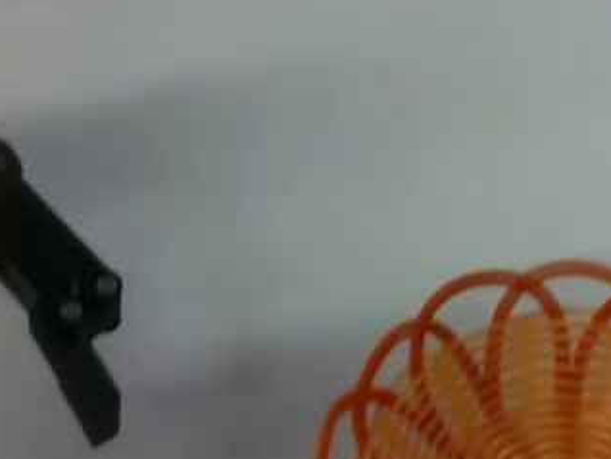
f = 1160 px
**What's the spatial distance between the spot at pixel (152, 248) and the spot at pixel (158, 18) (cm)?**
14.2 centimetres

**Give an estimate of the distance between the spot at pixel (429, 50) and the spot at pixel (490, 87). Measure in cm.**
3.5 centimetres

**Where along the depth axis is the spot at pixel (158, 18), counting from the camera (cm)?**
51.4 centimetres

